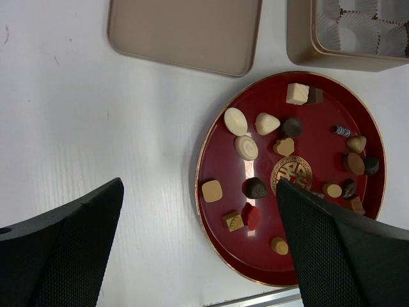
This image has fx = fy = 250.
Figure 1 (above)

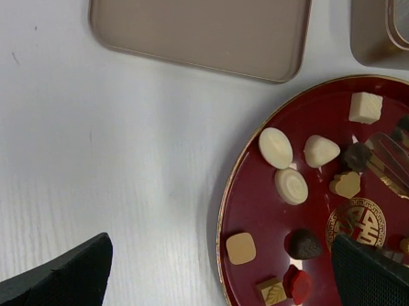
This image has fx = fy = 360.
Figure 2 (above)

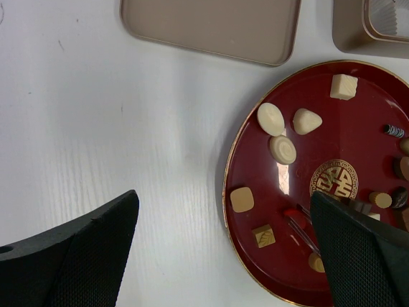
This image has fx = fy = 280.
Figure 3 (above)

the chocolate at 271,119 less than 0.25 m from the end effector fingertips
yes

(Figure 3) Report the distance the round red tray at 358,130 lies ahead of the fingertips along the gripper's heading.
0.177 m

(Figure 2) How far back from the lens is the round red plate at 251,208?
0.333 m

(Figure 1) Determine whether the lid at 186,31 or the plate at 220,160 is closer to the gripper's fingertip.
the plate

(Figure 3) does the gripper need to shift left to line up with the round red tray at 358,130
no

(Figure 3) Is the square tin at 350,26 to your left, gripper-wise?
no

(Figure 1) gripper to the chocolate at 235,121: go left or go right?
right

